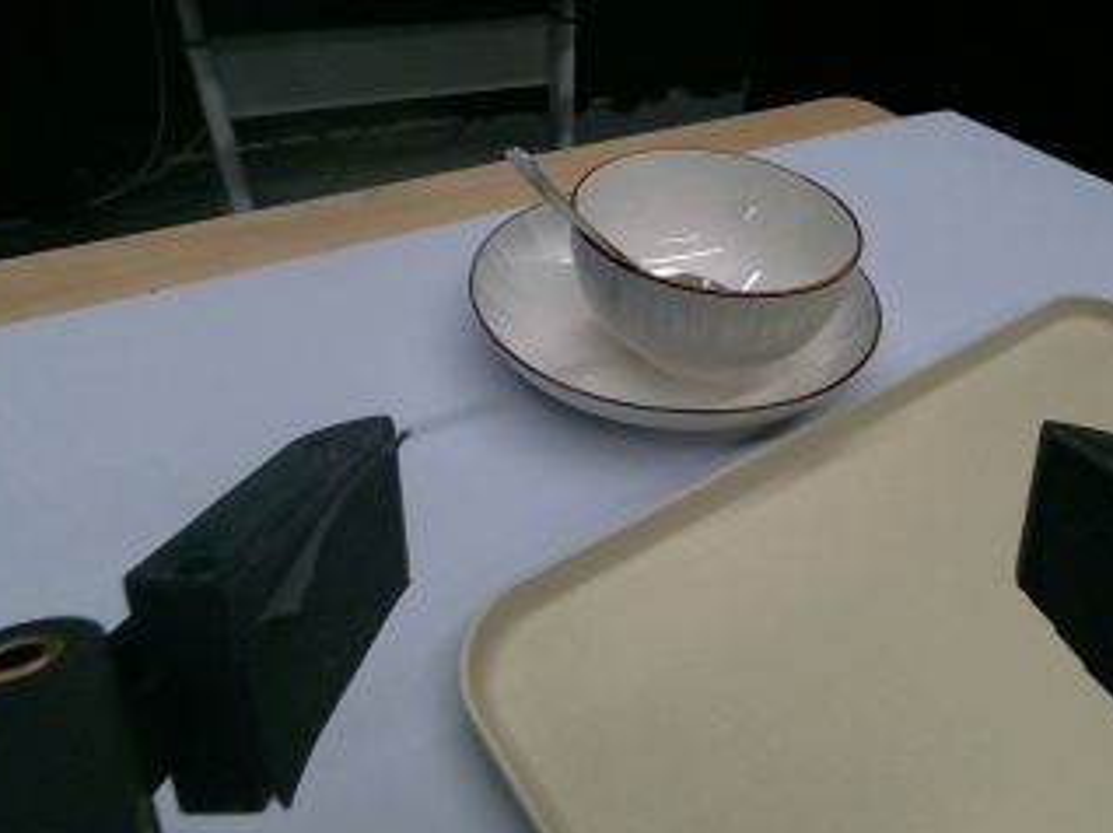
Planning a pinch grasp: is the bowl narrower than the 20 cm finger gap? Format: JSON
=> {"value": true}
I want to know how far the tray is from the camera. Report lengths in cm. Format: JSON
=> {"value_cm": 23.5}
